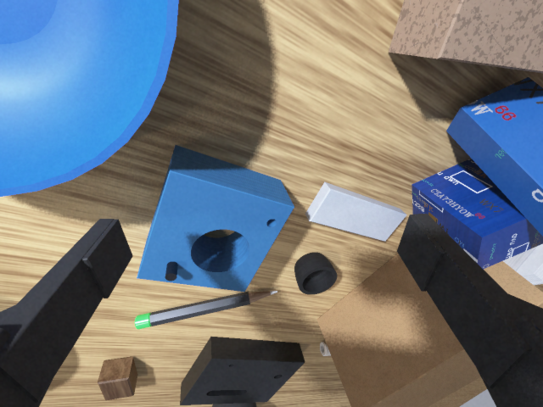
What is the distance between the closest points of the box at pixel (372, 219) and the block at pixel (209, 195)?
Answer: 1.2 in
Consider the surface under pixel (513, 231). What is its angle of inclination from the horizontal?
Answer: 0 degrees
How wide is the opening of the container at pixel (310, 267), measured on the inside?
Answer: 1.0 in
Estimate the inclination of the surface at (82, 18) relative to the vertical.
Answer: 84 degrees
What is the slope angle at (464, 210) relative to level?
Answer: 90 degrees
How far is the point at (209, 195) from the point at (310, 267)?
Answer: 4.4 in
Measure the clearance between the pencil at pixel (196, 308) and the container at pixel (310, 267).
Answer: 0.8 in
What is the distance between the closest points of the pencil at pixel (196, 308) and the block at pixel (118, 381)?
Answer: 2.2 in
